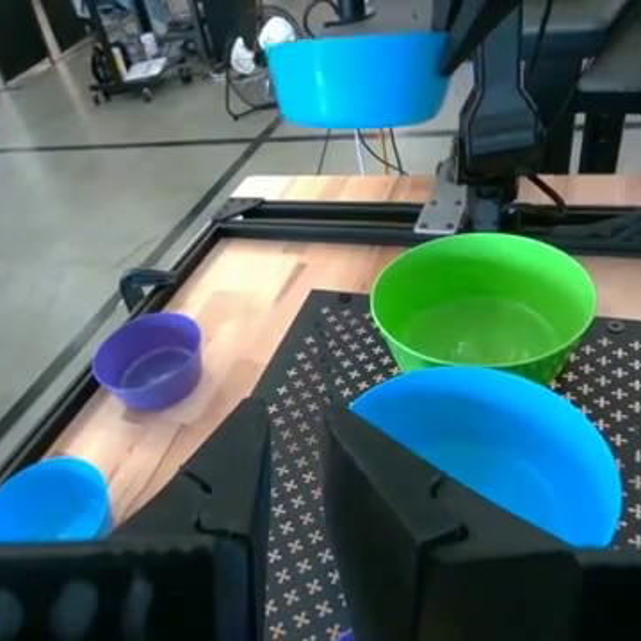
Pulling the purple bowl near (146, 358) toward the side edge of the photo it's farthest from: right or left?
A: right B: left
A: right
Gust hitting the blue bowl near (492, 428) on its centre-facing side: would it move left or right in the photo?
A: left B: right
B: right
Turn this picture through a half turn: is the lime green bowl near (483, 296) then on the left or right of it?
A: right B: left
B: left
